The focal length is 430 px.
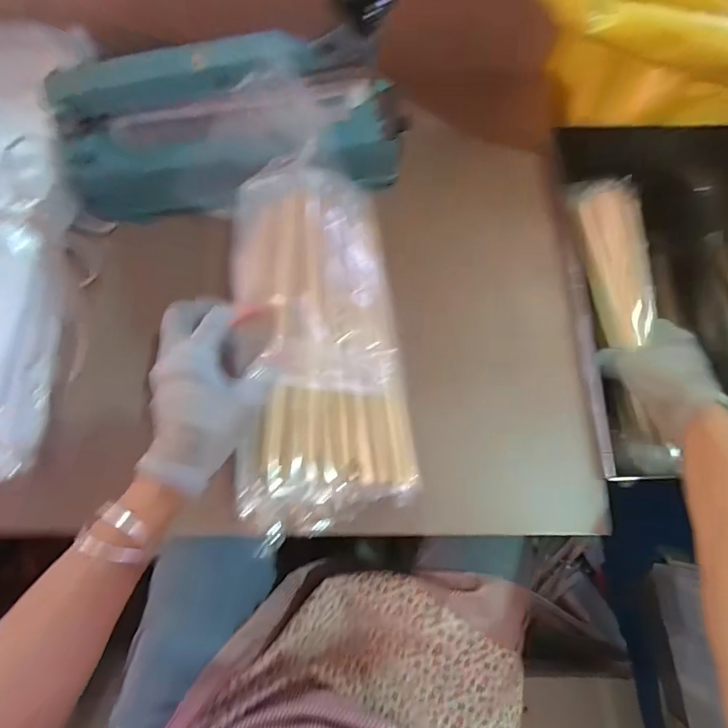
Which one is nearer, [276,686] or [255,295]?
[255,295]

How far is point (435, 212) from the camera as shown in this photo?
0.423 metres

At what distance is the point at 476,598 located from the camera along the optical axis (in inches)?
15.29

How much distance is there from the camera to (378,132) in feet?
1.288

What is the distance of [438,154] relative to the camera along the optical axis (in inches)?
16.77

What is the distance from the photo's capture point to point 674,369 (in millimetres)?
362

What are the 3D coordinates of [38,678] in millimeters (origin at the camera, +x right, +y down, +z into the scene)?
(-191, 185, 253)

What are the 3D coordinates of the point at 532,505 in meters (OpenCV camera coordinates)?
(0.153, 0.129, 0.390)

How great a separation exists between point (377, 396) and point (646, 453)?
283mm

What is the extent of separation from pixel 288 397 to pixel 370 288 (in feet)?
0.396

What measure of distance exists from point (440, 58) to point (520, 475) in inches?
16.43

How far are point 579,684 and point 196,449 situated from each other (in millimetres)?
731

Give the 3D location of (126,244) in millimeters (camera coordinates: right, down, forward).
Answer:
(-235, -118, 425)

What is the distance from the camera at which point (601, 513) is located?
367 mm

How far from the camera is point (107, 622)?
28.8 centimetres

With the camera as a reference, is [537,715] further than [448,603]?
Yes

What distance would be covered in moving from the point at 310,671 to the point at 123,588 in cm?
21.7

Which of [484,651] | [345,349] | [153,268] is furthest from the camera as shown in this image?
[153,268]

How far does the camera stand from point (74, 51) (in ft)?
1.284

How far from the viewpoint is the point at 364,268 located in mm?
383

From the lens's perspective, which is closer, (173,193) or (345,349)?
(345,349)

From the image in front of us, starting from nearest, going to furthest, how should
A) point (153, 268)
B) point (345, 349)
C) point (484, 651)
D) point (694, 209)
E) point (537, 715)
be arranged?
point (345, 349) < point (484, 651) < point (153, 268) < point (694, 209) < point (537, 715)

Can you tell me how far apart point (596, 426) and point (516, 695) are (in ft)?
0.856
